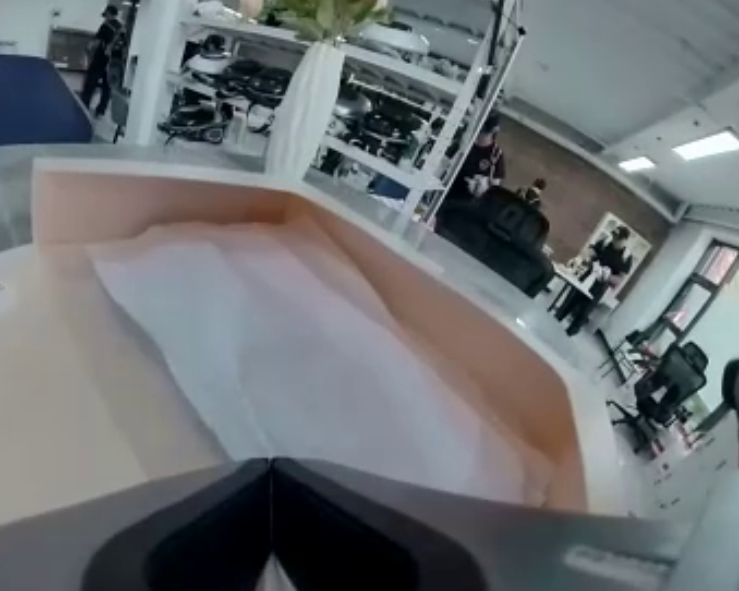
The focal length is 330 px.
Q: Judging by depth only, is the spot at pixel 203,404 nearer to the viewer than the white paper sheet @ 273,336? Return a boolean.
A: true
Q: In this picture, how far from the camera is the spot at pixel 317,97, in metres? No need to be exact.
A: 0.41 metres
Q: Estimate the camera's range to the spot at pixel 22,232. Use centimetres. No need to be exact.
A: 14 centimetres
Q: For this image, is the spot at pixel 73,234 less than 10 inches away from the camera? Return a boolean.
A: true
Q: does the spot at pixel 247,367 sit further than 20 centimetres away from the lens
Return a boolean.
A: false
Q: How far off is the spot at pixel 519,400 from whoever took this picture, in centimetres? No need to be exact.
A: 21 centimetres
